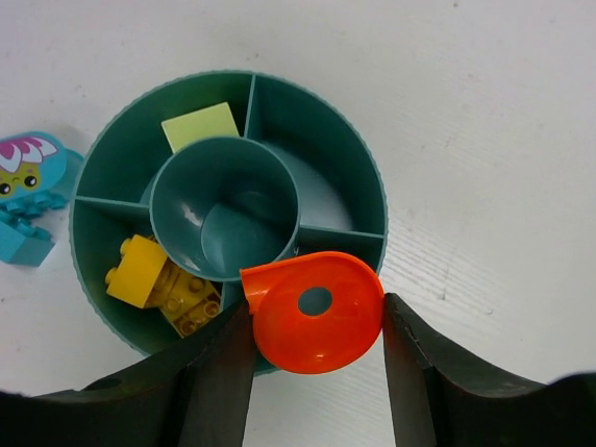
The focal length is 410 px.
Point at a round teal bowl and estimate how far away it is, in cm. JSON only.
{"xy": [302, 156], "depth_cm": 26.7}
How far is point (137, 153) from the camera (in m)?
0.22
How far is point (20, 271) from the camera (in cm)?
26.8
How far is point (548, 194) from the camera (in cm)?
32.0
